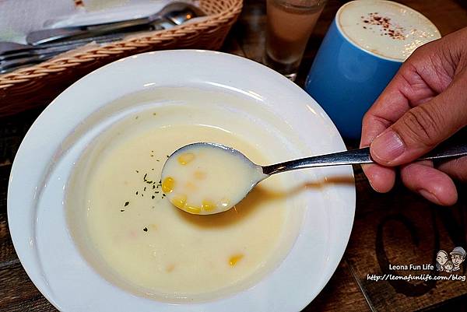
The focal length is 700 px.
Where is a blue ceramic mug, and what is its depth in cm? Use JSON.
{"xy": [347, 79], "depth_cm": 50.2}
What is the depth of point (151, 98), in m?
0.502
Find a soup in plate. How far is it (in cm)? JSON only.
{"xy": [164, 229], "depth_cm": 45.2}
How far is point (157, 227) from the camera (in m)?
0.452
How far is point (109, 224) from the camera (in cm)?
45.0
